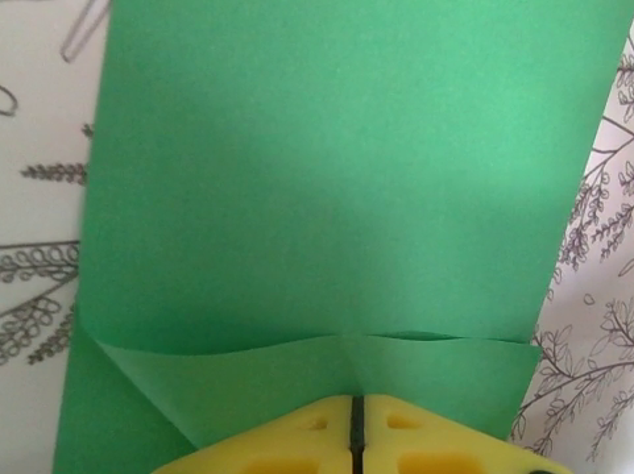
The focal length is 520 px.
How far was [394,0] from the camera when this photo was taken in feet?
0.256

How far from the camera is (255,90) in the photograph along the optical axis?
71 millimetres

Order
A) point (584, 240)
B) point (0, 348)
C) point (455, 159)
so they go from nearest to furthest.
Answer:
1. point (0, 348)
2. point (455, 159)
3. point (584, 240)

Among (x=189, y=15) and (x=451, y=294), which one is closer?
(x=189, y=15)

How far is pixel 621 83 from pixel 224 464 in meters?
0.114

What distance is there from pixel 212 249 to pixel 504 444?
49 millimetres

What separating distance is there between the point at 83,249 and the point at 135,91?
0.81 inches

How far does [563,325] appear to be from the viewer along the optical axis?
124 millimetres

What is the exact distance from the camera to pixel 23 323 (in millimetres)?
64

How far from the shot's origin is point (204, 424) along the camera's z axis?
0.261 ft

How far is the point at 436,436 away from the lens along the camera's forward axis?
7.2 centimetres

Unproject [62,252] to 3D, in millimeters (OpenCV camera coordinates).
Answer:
(-31, 2, 64)

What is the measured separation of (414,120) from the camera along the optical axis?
85 millimetres

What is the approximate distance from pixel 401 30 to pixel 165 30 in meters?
0.037

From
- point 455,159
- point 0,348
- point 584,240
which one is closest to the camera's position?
point 0,348

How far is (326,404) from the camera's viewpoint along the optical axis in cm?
8.4

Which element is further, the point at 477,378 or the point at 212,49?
the point at 477,378

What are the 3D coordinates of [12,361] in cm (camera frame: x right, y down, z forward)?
(-3.7, 1.5, 6.5)

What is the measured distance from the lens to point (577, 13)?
9.9 centimetres

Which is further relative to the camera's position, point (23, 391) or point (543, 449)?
point (543, 449)

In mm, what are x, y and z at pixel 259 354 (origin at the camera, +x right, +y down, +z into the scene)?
(-9, 18, 81)

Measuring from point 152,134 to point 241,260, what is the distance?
2.2 cm
